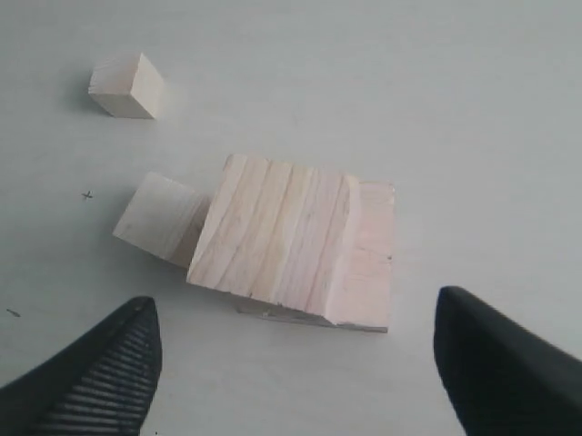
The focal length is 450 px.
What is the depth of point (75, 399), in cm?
7.8
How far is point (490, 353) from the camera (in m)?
0.09
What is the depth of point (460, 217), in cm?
31.3
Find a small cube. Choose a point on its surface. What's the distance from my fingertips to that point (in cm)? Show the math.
Where the fingertips would meet: at (295, 326), depth ~ 12.0 cm
Small cube: at (125, 85), depth ~ 35.2 cm
Forward = object depth - fingertip depth = 35.2 - 12.0 = 23.2 cm
Right of the fingertips ~ -12.9 cm
Down from the fingertips ~ -12.3 cm
Straight-line distance = sqrt(forward**2 + right**2 + down**2) = sqrt(23.2**2 + (-12.9)**2 + (-12.3)**2) = 29.3 cm
